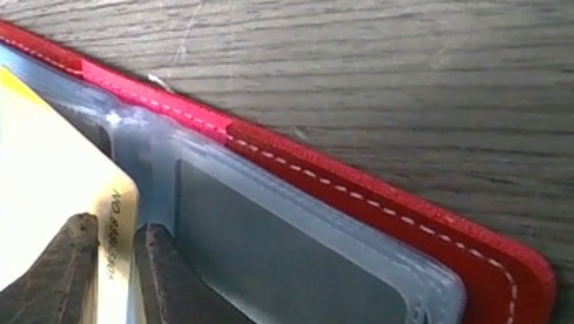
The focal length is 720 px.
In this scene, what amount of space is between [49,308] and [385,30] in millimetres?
62

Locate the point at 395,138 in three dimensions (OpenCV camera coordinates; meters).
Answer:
(0.015, -0.004, 0.114)

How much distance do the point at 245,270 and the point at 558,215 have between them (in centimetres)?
5.4

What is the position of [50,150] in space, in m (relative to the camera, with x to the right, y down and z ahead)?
(-0.056, -0.003, 0.163)

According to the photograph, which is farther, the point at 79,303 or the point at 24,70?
the point at 24,70

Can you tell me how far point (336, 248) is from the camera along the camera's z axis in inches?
4.68

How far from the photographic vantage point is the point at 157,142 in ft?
0.469

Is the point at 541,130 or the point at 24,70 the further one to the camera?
the point at 24,70

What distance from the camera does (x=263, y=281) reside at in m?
0.132

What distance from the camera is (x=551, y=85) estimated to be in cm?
9.7

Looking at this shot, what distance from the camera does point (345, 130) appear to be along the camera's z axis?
0.119 m

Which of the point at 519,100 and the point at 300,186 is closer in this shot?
the point at 519,100

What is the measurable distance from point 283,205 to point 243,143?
1.4 centimetres

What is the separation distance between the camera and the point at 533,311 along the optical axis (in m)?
0.106

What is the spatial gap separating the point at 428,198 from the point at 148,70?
0.205ft

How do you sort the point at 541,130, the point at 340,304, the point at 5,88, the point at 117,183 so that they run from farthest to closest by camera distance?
1. the point at 5,88
2. the point at 117,183
3. the point at 340,304
4. the point at 541,130

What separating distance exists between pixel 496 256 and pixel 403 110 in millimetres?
24

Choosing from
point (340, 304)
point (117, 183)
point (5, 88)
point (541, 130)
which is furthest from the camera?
point (5, 88)

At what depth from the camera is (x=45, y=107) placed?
0.159m

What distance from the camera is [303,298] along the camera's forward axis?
4.98 inches

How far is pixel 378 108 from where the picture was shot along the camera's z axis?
114 millimetres

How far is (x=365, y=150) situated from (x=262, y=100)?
21 mm

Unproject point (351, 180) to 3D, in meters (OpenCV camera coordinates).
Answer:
(0.010, 0.003, 0.120)
